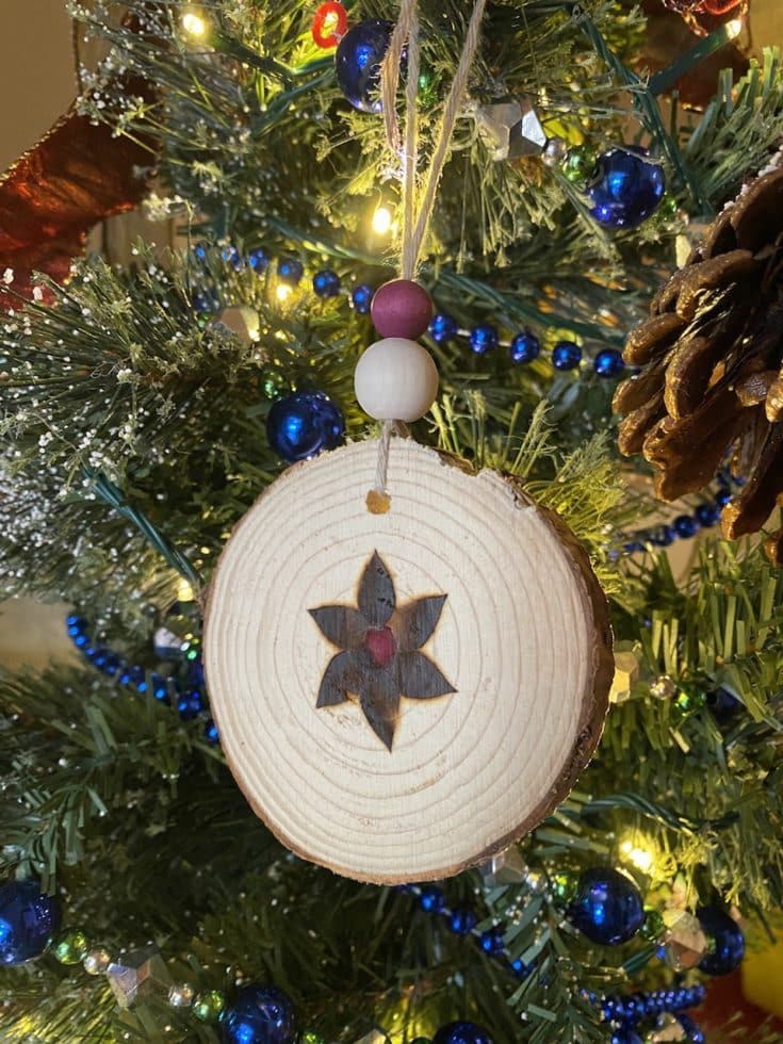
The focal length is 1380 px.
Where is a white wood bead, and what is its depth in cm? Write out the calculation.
Pixel: (395, 380)
Edge pixels: (387, 420), (405, 338)
Size in pixels = √((405 - 387)² + (420 - 338)²) = 84 px
True size ≈ 1.7 cm
Distance from the camera = focal length · true size / size in pixels = 1380 · 1.7 / 84 = 27.9 cm
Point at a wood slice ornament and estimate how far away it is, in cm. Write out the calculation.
Pixel: (403, 663)
Edge pixels: (371, 442), (438, 877)
Size in pixels = √((438 - 371)² + (877 - 442)²) = 440 px
True size ≈ 8.7 cm
Distance from the camera = focal length · true size / size in pixels = 1380 · 8.7 / 440 = 27.3 cm
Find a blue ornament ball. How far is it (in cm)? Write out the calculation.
Pixel: (363, 63)
Edge pixels: (357, 108), (370, 18)
Size in pixels = √((370 - 357)² + (108 - 18)²) = 91 px
True size ≈ 1.9 cm
Distance from the camera = focal length · true size / size in pixels = 1380 · 1.9 / 91 = 28.8 cm
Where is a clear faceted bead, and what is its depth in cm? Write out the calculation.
Pixel: (139, 976)
Edge pixels: (111, 987), (165, 964)
Size in pixels = √((165 - 111)² + (987 - 964)²) = 59 px
True size ≈ 1.3 cm
Distance from the camera = focal length · true size / size in pixels = 1380 · 1.3 / 59 = 30.4 cm
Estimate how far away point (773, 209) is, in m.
0.265
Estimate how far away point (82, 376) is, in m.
0.318
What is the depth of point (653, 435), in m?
0.282
